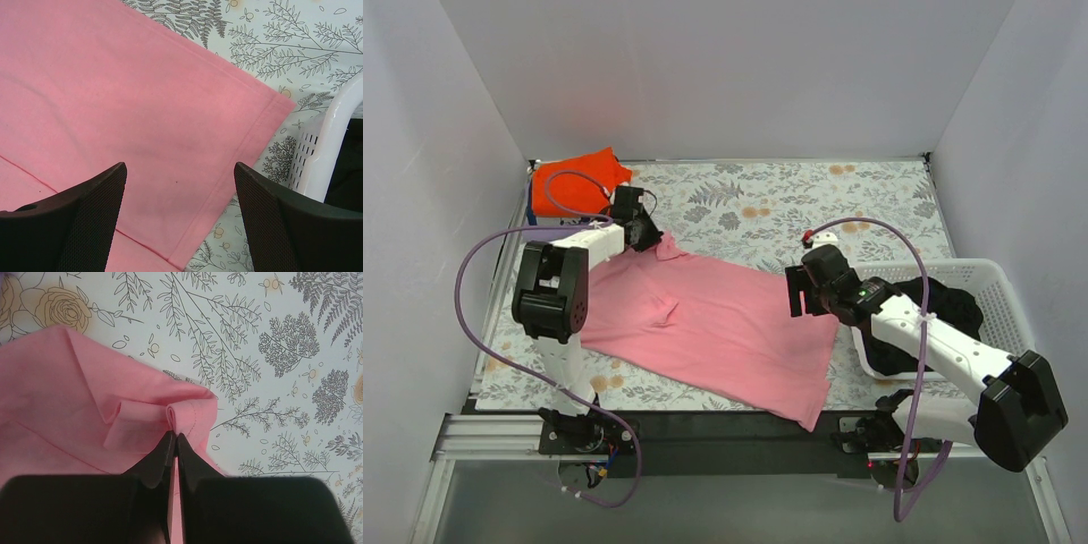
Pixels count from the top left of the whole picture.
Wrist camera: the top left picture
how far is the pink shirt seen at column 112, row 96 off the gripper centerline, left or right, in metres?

left 0.070 m

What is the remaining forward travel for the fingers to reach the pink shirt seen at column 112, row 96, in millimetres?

around 100 mm

